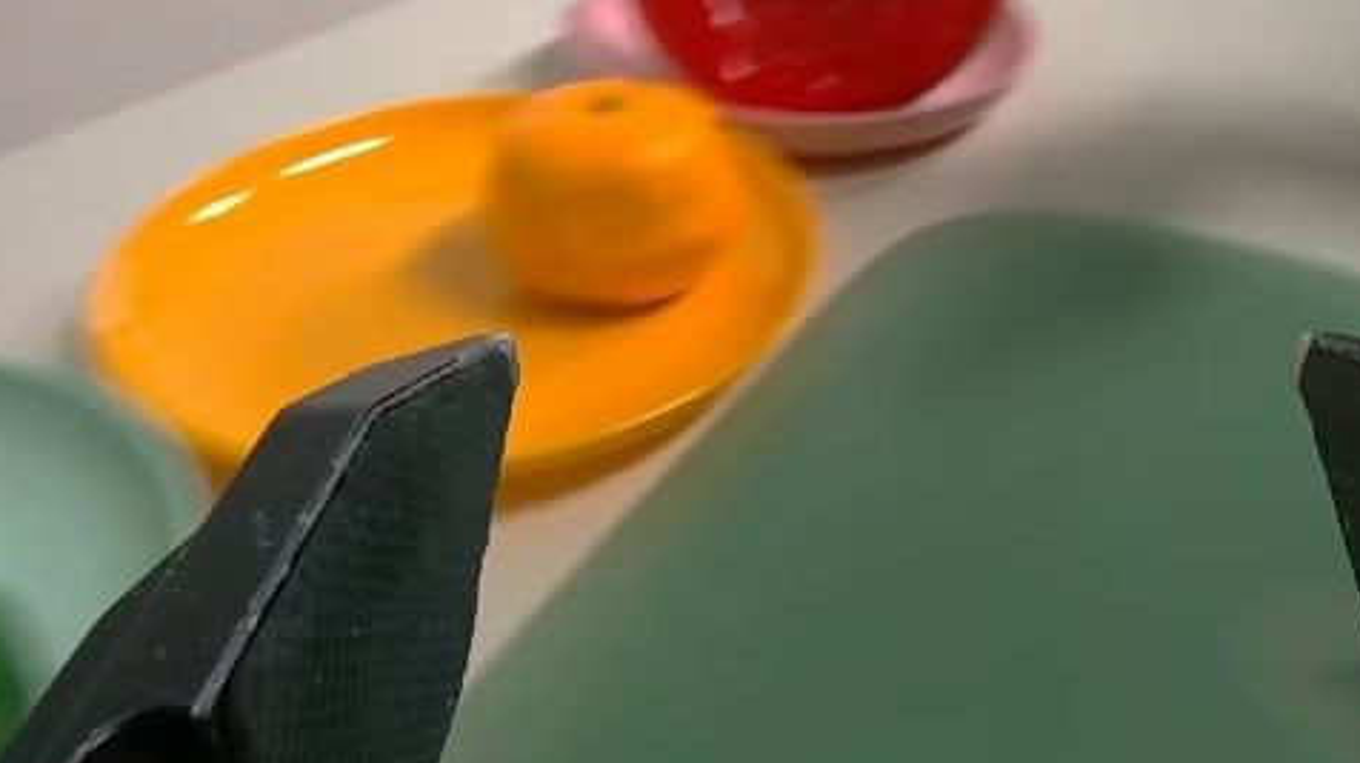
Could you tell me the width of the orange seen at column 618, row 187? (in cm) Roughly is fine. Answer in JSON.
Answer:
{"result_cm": 7}
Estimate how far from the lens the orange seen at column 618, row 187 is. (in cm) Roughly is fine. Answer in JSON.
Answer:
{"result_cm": 30}
